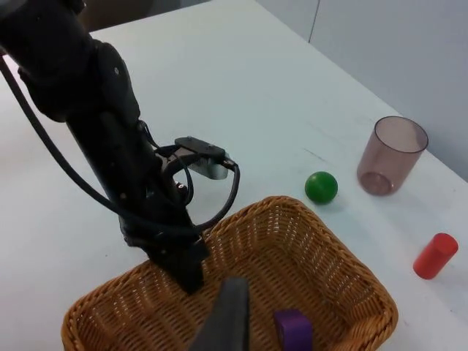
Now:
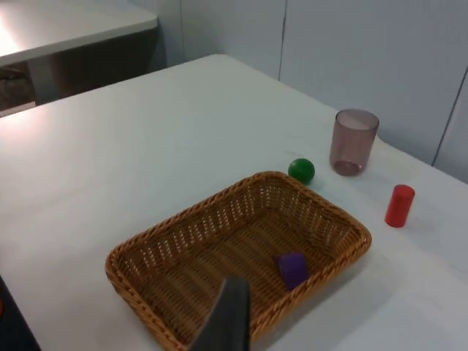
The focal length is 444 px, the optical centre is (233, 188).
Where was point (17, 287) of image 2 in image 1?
out of view
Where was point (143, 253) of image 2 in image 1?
[114, 303]
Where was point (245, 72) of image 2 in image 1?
[270, 25]
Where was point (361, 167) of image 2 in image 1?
[394, 186]
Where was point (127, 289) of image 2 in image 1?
out of view
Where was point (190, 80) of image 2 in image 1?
[203, 31]
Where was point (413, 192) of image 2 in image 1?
[456, 247]
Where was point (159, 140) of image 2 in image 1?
[156, 118]
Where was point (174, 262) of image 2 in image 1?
[153, 308]
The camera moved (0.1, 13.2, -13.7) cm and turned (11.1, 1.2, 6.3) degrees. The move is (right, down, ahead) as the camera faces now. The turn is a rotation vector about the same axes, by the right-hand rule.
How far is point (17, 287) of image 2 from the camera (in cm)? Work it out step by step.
Match in image 1: out of view, so can't triangulate
Estimated depth ≈ 55.6 cm
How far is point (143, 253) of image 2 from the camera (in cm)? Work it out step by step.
Match in image 1: (114, 303)
Lens distortion: small
Corrected for the turn = (114, 303) rotated by (-11.1, -1.2, -6.3) degrees = (114, 416)
Shift in y = 416 - 253 = 163 px
Pixels from centre = 416 - 188 = 228 px
Depth = (focal length * move down - pixels from centre * move ahead) / shift = (444 * 13.2 - 228 * (-13.7)) / 163 = (5860.8 - (-3123.6)) / 163 = 8984.4 / 163 = 55.1 cm
